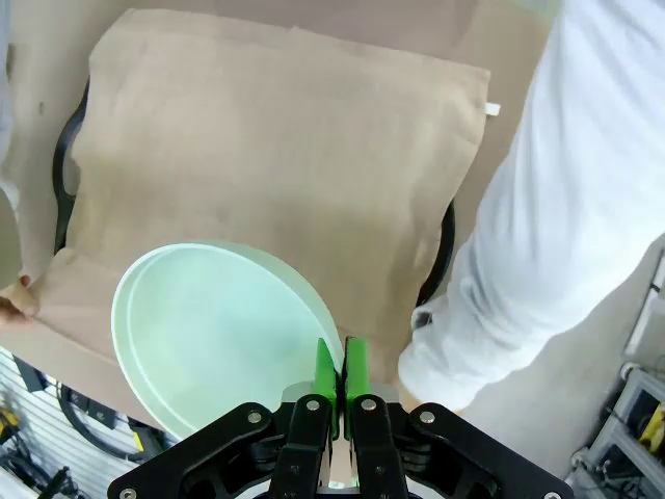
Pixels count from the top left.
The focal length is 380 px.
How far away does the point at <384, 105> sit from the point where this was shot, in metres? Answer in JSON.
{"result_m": 0.330}
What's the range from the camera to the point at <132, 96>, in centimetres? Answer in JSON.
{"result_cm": 32.7}
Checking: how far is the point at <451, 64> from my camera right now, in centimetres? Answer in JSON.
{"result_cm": 32.7}
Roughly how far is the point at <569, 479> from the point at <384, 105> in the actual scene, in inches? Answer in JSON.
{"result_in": 82.1}
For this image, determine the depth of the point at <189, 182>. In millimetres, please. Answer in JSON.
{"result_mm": 349}
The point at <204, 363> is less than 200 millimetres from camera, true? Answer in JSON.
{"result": true}
